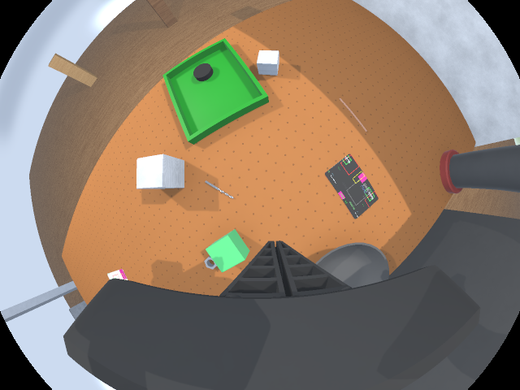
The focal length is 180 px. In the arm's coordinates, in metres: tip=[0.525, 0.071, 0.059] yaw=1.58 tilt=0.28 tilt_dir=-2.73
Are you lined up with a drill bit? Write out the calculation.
Drill bit: at (218, 188)
Spot straight below the gripper: (277, 215)
Error right in the image ≈ -0.087 m
Error up in the image ≈ 0.038 m
Image right, in the arm's axes = (cos(yaw), sin(yaw)) = (cos(1.58), sin(1.58)) = (-0.009, 1.000)
Image up, in the arm's axes = (-sin(yaw), cos(yaw)) = (-1.000, -0.009)
Move = error right × image right + error up × image up = -0.087 × (-0.009, 1.000) + 0.038 × (-1.000, -0.009) = (-0.037, -0.087) m
Target = tip + move = (0.525, 0.071) + (-0.037, -0.087) = (0.488, -0.016) m
Length of the move = √((-0.037)² + (-0.087)²) = 0.095 m
Lined up (within 0.02 m)? 0.095 ≥ 0.02, so no
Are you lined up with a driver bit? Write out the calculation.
Driver bit: at (353, 114)
Spot straight below the gripper: (277, 215)
Error right in the image ≈ 0.125 m
Error up in the image ≈ 0.156 m
Image right, in the arm's axes = (cos(yaw), sin(yaw)) = (cos(1.58), sin(1.58)) = (-0.009, 1.000)
Image up, in the arm's axes = (-sin(yaw), cos(yaw)) = (-1.000, -0.009)
Move = error right × image right + error up × image up = 0.125 × (-0.009, 1.000) + 0.156 × (-1.000, -0.009) = (-0.157, 0.124) m
Target = tip + move = (0.525, 0.071) + (-0.157, 0.124) = (0.368, 0.195) m
Length of the move = √((-0.157)² + 0.124²) = 0.200 m
Lined up (within 0.02 m)? 0.200 ≥ 0.02, so no
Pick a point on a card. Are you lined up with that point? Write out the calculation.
Card: at (352, 185)
Spot straight below the gripper: (277, 215)
Error right in the image ≈ 0.113 m
Error up in the image ≈ 0.043 m
Image right, in the arm's axes = (cos(yaw), sin(yaw)) = (cos(1.58), sin(1.58)) = (-0.009, 1.000)
Image up, in the arm's axes = (-sin(yaw), cos(yaw)) = (-1.000, -0.009)
Move = error right × image right + error up × image up = 0.113 × (-0.009, 1.000) + 0.043 × (-1.000, -0.009) = (-0.044, 0.113) m
Target = tip + move = (0.525, 0.071) + (-0.044, 0.113) = (0.481, 0.184) m
Length of the move = √((-0.044)² + 0.113²) = 0.121 m
Lined up (within 0.02 m)? 0.121 ≥ 0.02, so no
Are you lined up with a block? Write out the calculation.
Block: at (228, 251)
Spot straight below the gripper: (277, 215)
Error right in the image ≈ -0.061 m
Error up in the image ≈ -0.043 m
Image right, in the arm's axes = (cos(yaw), sin(yaw)) = (cos(1.58), sin(1.58)) = (-0.009, 1.000)
Image up, in the arm's axes = (-sin(yaw), cos(yaw)) = (-1.000, -0.009)
Move = error right × image right + error up × image up = -0.061 × (-0.009, 1.000) + (-0.043) × (-1.000, -0.009) = (0.044, -0.061) m
Target = tip + move = (0.525, 0.071) + (0.044, -0.061) = (0.569, 0.010) m
Length of the move = √(0.044² + (-0.061)²) = 0.075 m
Lined up (within 0.02 m)? 0.075 ≥ 0.02, so no
